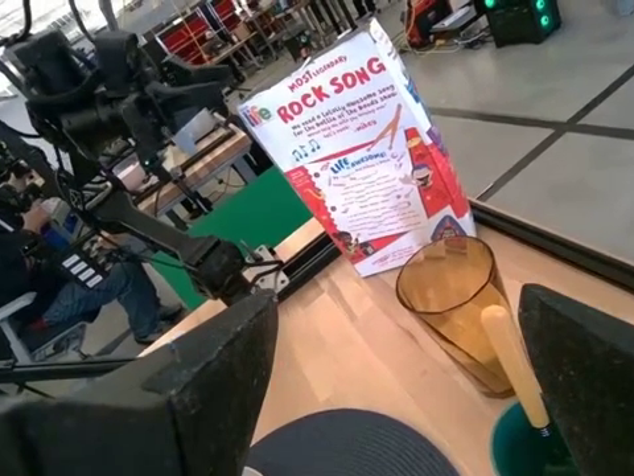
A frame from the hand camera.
As seen in the photo, which lies farther from the camera: the orange-handled spoon seen at column 509, row 351 or the spot at pixel column 474, row 161?
A. the spot at pixel column 474, row 161 B. the orange-handled spoon seen at column 509, row 351
Answer:
A
Is the spot at pixel column 576, row 147 at a shallower depth than the spot at pixel column 73, row 299?
A. Yes B. No
Answer:
A
Tell me how far into the scene the spot at pixel column 333, row 458 sits, measured from the camera.
A. 11 cm B. 23 cm C. 47 cm D. 98 cm
Answer:
C
Tell me if the spot at pixel column 604, row 171 is beyond 300 cm from the camera.
A. No B. Yes
Answer:
A
200 cm: is the spot at pixel column 528, row 29 farther than that from the camera?
A. No B. Yes
Answer:
B
Judging from the image, how far is the orange-handled spoon seen at column 509, row 351 from the spot at pixel column 333, row 458?
A. 13 cm B. 6 cm C. 27 cm D. 3 cm
Answer:
C
What distance separates the spot at pixel column 29, row 238 from the spot at pixel column 73, row 299?
A. 35 cm B. 8 cm C. 75 cm D. 16 cm
Answer:
A
